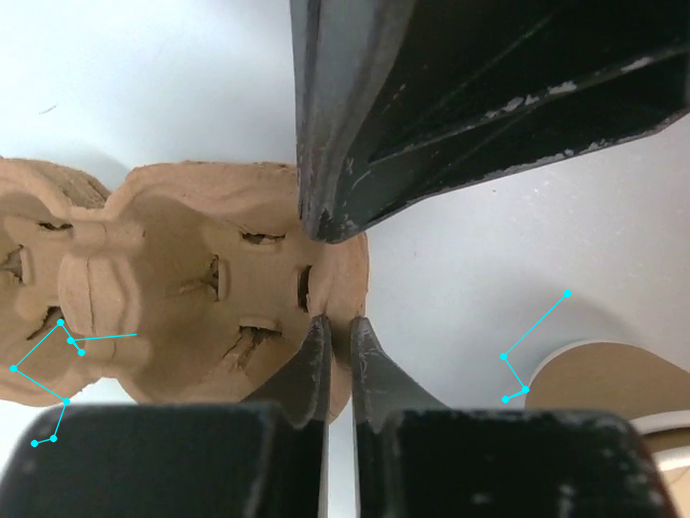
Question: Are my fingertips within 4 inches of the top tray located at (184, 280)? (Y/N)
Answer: Y

